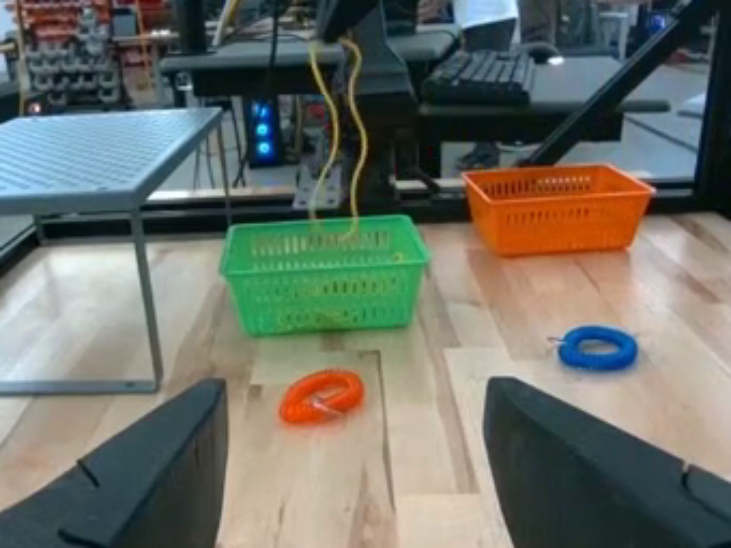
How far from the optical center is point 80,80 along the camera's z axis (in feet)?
13.21

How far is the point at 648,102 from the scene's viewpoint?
0.76 meters

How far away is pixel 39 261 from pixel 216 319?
0.25 m

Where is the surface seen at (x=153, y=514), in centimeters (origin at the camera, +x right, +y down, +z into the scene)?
(-2.1, 2.4, 6.6)

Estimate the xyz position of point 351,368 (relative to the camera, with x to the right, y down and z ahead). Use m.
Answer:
(-0.011, 0.063, 0.465)

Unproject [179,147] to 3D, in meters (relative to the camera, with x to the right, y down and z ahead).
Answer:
(-0.139, -0.094, 0.507)

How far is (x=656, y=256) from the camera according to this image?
0.64m

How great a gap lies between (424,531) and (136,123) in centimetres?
45.2

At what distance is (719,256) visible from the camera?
2.089ft

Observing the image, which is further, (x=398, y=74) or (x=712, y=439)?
(x=398, y=74)

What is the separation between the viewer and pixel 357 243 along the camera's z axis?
0.59 metres

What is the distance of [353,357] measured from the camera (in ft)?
1.57

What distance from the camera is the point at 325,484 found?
0.35 meters

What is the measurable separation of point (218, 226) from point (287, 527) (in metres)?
0.47

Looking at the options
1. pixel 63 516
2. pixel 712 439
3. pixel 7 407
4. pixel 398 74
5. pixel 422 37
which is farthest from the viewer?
pixel 422 37

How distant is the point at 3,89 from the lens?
389.6cm

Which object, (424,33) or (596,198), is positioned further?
(424,33)

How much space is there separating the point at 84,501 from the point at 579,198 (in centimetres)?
60.9

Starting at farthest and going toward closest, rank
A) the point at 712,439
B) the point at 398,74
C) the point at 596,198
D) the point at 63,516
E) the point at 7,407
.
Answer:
1. the point at 398,74
2. the point at 596,198
3. the point at 7,407
4. the point at 712,439
5. the point at 63,516

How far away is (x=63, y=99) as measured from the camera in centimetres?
404.3

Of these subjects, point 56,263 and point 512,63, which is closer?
point 56,263

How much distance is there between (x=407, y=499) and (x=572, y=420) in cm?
26.7

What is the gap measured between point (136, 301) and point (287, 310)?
0.511 feet
